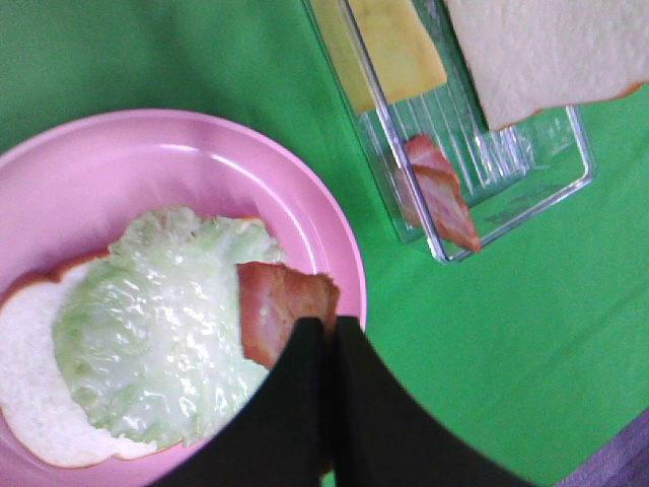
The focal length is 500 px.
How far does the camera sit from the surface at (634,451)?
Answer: Approximately 53.4 inches.
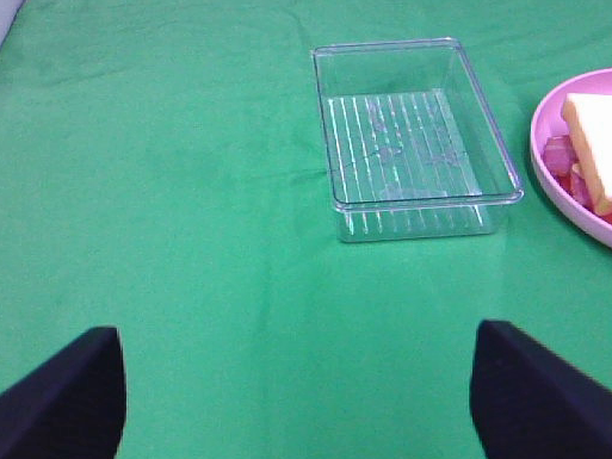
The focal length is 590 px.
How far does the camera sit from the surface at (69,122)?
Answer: Approximately 20.9 inches.
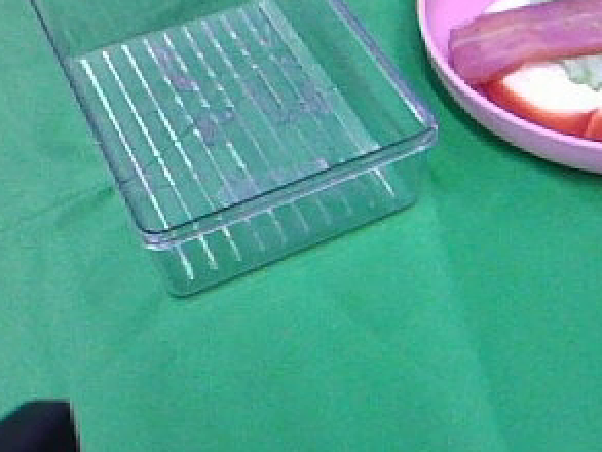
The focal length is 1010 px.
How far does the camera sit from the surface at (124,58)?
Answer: Approximately 21.4 inches.
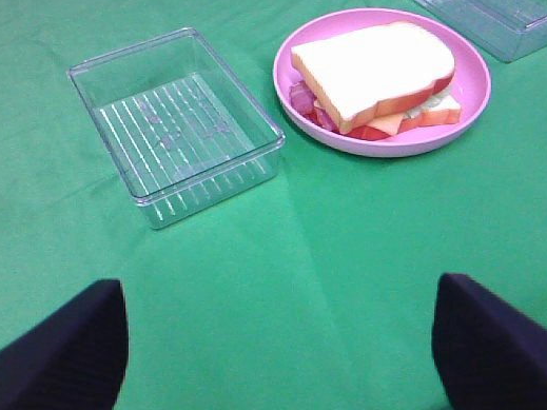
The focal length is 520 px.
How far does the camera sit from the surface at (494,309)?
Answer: Approximately 3.9 inches.
